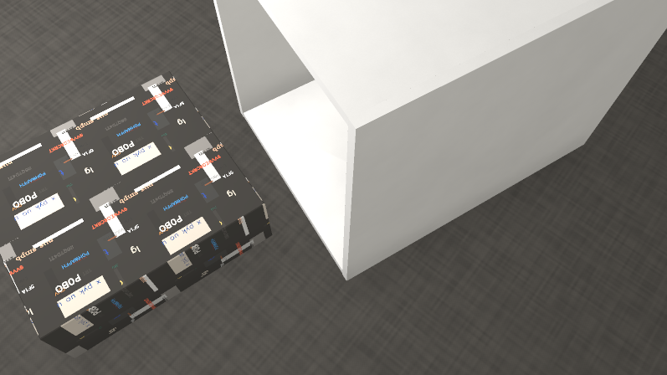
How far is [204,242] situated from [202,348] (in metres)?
0.102

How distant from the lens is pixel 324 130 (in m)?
0.635

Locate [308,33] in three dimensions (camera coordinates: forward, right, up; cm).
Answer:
(36.3, -1.6, 9.5)

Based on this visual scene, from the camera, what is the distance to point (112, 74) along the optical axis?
0.680m

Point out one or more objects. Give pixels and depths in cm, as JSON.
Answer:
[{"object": "box", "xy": [116, 213], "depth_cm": 51.8}]

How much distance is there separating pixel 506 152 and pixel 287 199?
22.5 centimetres

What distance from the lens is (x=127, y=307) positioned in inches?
20.35

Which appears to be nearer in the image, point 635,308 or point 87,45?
point 635,308

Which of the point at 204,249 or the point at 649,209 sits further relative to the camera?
the point at 649,209

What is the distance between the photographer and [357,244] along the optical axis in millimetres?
495

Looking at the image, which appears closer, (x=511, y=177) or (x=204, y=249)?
(x=204, y=249)

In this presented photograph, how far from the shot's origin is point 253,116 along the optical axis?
2.110 ft

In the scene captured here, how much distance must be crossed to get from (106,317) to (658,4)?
0.505m

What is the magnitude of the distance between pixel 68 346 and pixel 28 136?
10.01 inches

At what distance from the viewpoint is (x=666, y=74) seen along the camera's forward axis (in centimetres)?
68.2

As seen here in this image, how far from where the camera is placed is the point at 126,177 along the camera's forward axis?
535 millimetres

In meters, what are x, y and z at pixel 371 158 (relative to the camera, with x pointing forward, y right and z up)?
(0.372, 0.024, 0.018)

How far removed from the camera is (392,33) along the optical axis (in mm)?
364
